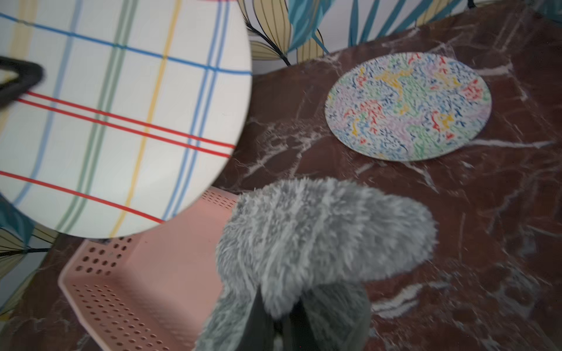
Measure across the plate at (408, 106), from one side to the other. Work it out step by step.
True span ≈ 14.7 cm
Edge pixels: (400, 53), (415, 160)
Span in the image = √((415 − 400)² + (160 − 53)²) = 108 px
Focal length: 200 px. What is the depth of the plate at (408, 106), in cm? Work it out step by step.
Distance from the camera = focal length × true span ÷ span in the image = 200 × 14.7 ÷ 108 = 27.2 cm
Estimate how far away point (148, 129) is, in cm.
13.3
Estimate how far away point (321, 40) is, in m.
0.387
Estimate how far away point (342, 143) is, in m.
0.335
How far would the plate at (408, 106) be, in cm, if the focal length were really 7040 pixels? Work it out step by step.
Distance from the camera = focal length × true span ÷ span in the image = 7040 × 14.7 ÷ 108 = 958.2 cm
